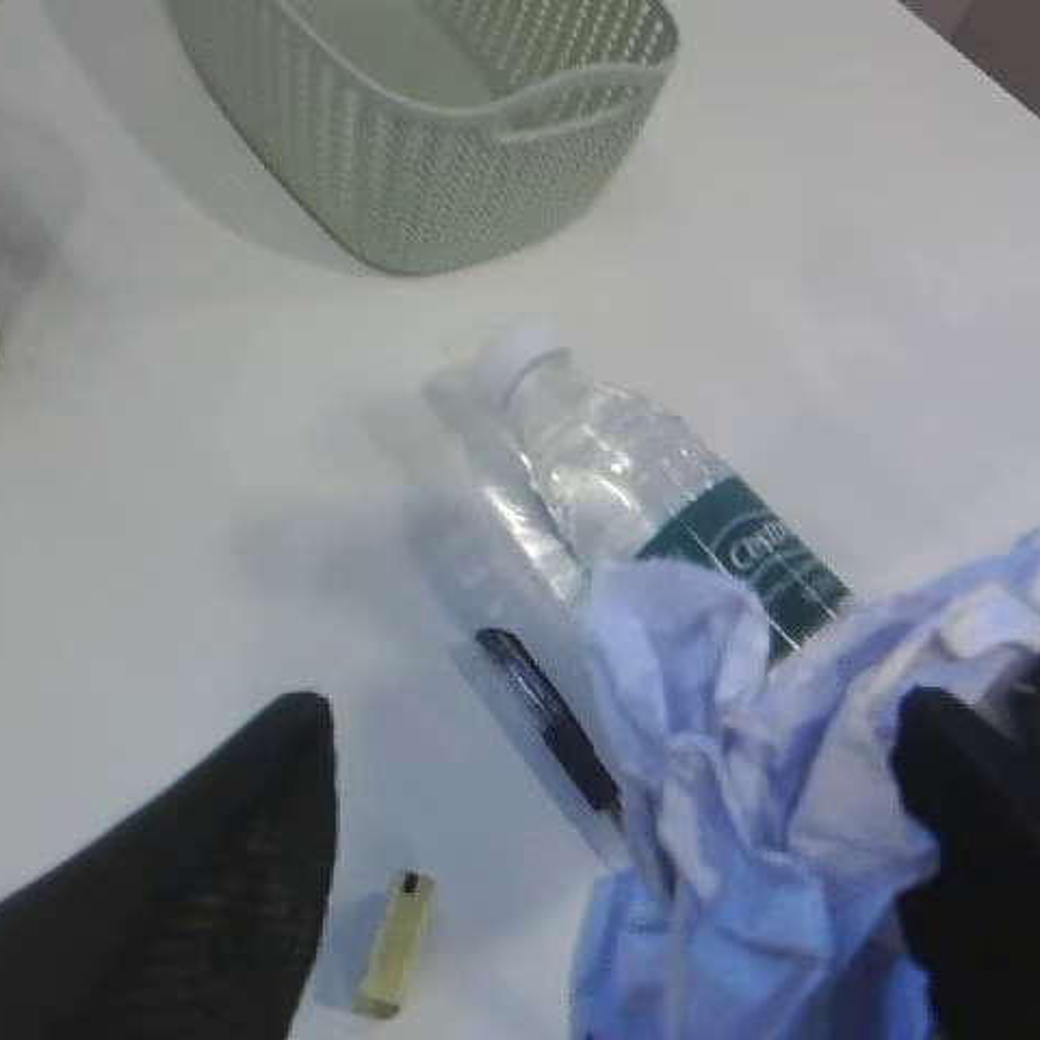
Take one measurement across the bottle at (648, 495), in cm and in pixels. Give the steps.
Real span: about 5.9 cm
Edges: (582, 562), (703, 441)
Span in pixels = sqrt((703 - 582)^2 + (562 - 441)^2) = 171 px
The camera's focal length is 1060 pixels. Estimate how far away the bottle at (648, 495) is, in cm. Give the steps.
Distance = focal length * real span / span in pixels = 1060 * 5.9 / 171 = 36.6 cm
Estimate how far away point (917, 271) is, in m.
0.537
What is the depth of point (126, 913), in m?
0.076
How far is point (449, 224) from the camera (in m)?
0.404
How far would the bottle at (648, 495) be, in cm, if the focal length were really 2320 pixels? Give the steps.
Distance = focal length * real span / span in pixels = 2320 * 5.9 / 171 = 80.0 cm
